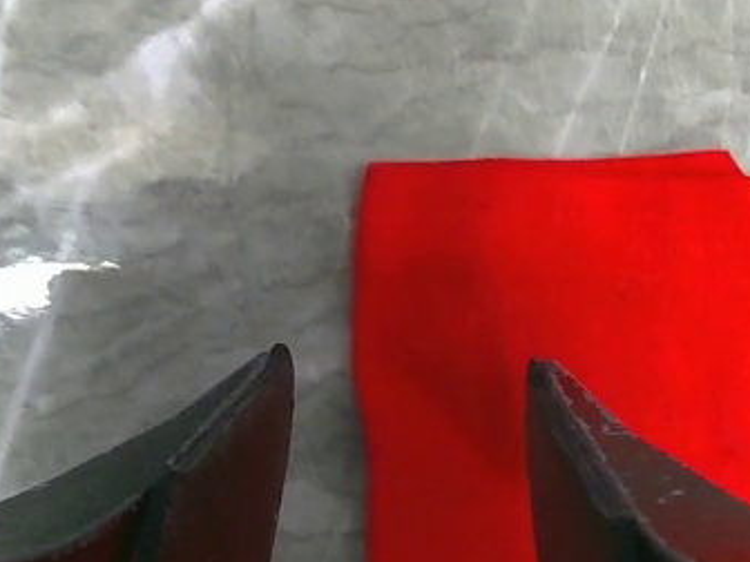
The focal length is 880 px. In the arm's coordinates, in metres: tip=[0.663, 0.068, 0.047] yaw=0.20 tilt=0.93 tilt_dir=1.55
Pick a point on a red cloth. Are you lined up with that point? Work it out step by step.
Red cloth: pixel (655, 275)
Spot straight below the gripper: (378, 363)
Error right in the image ≈ 0.059 m
Error up in the image ≈ 0.019 m
Image right, in the arm's axes = (cos(yaw), sin(yaw)) = (cos(0.20), sin(0.20)) = (0.980, 0.199)
Image up, in the arm's axes = (-sin(yaw), cos(yaw)) = (-0.199, 0.980)
Move = error right × image right + error up × image up = 0.059 × (0.980, 0.199) + 0.019 × (-0.199, 0.980) = (0.054, 0.030) m
Goal = tip + move = (0.663, 0.068) + (0.054, 0.030) = (0.717, 0.098) m
Distance to move = √(0.054² + 0.030²) = 0.062 m
Lined up (within 0.02 m)? 0.062 ≥ 0.02, so no
